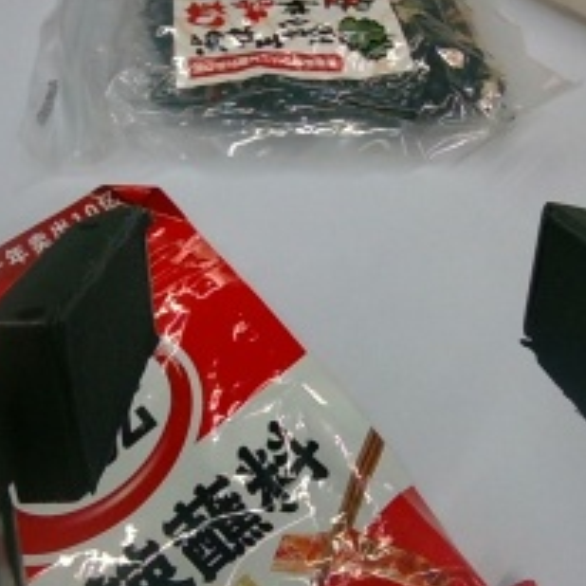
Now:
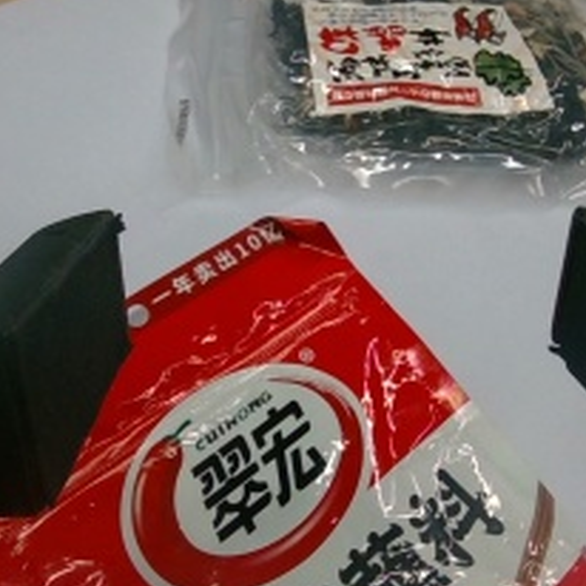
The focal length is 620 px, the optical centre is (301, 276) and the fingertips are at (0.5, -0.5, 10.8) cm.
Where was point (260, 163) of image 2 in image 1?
[119, 138]
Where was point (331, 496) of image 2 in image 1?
[158, 452]
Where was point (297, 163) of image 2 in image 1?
[157, 137]
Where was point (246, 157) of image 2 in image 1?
[105, 133]
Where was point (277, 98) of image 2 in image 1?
[139, 73]
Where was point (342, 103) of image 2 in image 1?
[203, 75]
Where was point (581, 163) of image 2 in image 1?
[441, 122]
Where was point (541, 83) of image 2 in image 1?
[404, 46]
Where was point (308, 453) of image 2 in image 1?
[137, 412]
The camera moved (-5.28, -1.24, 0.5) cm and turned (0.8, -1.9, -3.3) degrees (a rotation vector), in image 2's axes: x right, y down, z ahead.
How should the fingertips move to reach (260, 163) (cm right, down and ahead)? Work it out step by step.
Match in image 1: (119, 138)
Lens distortion: small
Without the rotation = (119, 138) rotated by (-0.8, 1.9, 3.3) degrees = (150, 139)
Parallax in x = 150 - 260 = -110 px
Pixels from centre = 150 - 301 = -151 px
Depth = (focal length × move right - pixels from centre × move ahead) / parallax = (620 × (-5.28) - (-151) × 0.5) / (-110) = (-3273.6 - (-75.5)) / (-110) = -3198.1 / (-110) = 29.1 cm
Right of the camera = (x - centre x) × depth / focal length = (260 - 301) × 29.1 / 620 = -1.9 cm
Down from the camera = (y - centre y) × depth / focal length = (163 - 276) × 29.1 / 620 = -5.3 cm
Offset = (right, down, depth) - fingertips = (-1.9, -5.3, 29.1) - (0.5, -0.5, 10.8) = (-2.4, -4.8, 18.3) cm
Between the fingers? no
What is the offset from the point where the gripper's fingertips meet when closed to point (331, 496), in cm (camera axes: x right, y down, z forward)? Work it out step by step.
Match in image 1: (158, 452)
Lens distortion: small
Without the rotation = (158, 452) rotated by (-0.8, 1.9, 3.3) degrees = (169, 452)
Parallax in x = 169 - 331 = -162 px
Pixels from centre = 169 - 301 = -132 px
Depth = (focal length × move right - pixels from centre × move ahead) / parallax = (620 × (-5.28) - (-132) × 0.5) / (-162) = (-3273.6 - (-66)) / (-162) = -3207.6 / (-162) = 19.8 cm
Right of the camera = (x - centre x) × depth / focal length = (331 - 301) × 19.8 / 620 = 1.0 cm
Down from the camera = (y - centre y) × depth / focal length = (496 - 276) × 19.8 / 620 = 7.0 cm
Offset = (right, down, depth) - fingertips = (1.0, 7.0, 19.8) - (0.5, -0.5, 10.8) = (0.5, 7.5, 9.0) cm
Between the fingers? no
